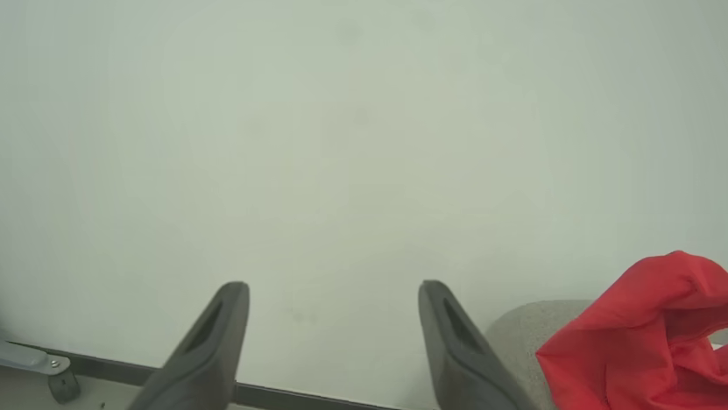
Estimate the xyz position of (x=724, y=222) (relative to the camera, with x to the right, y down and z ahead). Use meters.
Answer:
(0.396, 0.018, 0.480)

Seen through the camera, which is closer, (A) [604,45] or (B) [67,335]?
(A) [604,45]

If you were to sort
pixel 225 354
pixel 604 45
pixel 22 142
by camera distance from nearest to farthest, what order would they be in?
1. pixel 225 354
2. pixel 604 45
3. pixel 22 142

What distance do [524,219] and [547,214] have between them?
0.086 ft

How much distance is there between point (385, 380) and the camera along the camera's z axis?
640mm

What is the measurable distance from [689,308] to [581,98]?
27.5cm

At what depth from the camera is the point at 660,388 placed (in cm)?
25.8

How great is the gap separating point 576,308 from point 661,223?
0.462ft

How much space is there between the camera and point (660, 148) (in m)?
0.47

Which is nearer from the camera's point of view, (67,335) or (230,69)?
(230,69)

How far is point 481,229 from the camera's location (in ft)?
1.76

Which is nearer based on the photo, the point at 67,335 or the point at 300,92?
the point at 300,92

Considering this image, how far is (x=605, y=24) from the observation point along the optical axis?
0.45 metres

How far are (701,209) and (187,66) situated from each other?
60.4 cm

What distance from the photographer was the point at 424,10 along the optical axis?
480 millimetres

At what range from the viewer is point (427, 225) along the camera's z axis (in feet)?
1.80

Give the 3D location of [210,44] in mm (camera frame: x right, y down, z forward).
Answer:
(-176, -182, 531)

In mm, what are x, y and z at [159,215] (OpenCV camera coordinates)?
(-290, 14, 619)

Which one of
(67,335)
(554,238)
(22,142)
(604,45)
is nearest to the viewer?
(604,45)

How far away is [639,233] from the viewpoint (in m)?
0.50

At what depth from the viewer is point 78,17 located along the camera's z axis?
0.55 metres

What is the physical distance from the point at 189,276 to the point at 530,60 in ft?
1.74

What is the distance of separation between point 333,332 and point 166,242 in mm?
281
